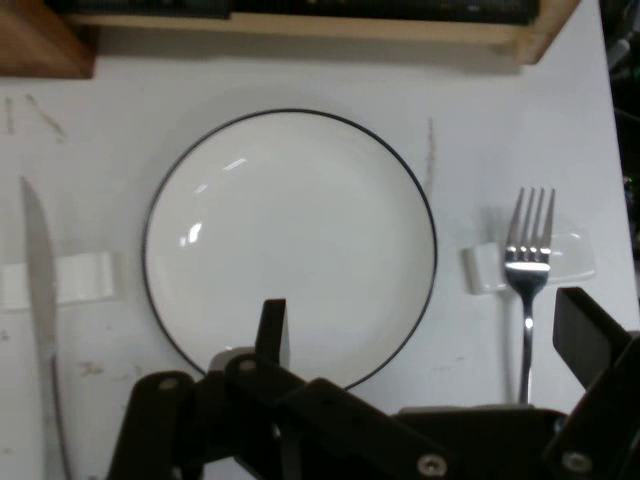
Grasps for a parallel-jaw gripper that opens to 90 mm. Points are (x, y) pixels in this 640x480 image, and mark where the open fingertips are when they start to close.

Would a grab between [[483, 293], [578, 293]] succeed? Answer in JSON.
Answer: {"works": false, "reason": "slips"}

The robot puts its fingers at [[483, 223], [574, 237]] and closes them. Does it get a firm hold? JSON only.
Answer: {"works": true}

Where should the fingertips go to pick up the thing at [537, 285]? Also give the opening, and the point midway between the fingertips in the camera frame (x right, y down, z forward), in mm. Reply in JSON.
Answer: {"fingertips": [[471, 224], [584, 258]], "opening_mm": 74, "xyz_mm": [134, 1, 394]}

